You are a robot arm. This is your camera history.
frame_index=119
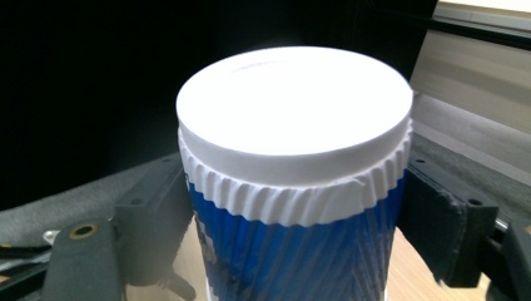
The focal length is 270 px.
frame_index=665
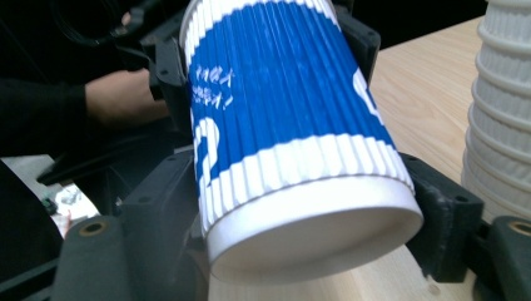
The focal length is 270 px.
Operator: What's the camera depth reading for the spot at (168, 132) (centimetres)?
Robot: 36.9
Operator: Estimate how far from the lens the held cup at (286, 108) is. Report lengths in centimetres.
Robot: 7.1
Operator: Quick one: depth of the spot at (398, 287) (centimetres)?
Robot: 17.0
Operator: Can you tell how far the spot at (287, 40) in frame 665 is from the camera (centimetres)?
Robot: 8.7
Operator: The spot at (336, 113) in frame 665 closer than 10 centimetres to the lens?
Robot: Yes.
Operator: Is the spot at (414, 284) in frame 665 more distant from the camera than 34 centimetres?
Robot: No.
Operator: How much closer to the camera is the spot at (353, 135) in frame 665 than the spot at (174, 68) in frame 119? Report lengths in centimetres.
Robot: 104.2
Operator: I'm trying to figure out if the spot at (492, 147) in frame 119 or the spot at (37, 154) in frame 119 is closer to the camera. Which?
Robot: spot at (37, 154) in frame 119
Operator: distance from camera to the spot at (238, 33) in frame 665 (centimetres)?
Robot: 9.1
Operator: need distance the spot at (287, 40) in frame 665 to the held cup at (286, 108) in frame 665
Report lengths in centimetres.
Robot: 2.9
